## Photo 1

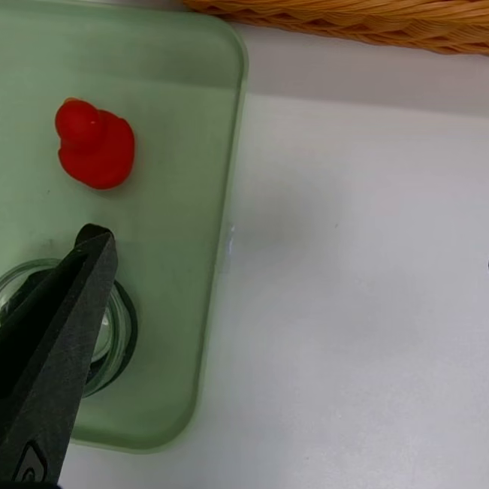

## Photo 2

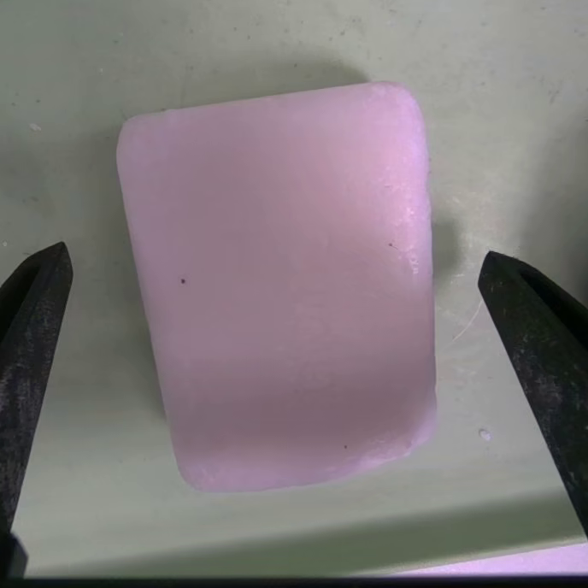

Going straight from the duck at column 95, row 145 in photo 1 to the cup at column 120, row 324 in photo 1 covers 10.4 cm.
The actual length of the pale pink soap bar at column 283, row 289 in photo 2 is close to 8.2 cm.
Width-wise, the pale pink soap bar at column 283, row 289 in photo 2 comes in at 5.8 cm.
